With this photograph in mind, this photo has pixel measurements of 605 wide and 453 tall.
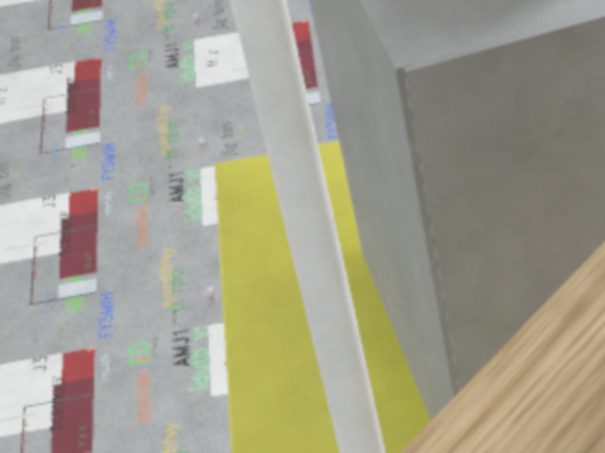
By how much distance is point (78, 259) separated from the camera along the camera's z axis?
8.910 ft

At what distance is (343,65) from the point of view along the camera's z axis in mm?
973

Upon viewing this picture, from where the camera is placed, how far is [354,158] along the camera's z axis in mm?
1054

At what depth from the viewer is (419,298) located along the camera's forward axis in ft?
3.078

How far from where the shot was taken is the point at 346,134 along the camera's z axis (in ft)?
3.463

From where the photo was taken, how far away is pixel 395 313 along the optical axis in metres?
1.080

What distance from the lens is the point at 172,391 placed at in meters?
2.470

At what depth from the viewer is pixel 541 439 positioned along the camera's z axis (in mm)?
614

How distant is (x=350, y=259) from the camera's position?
3.856 feet
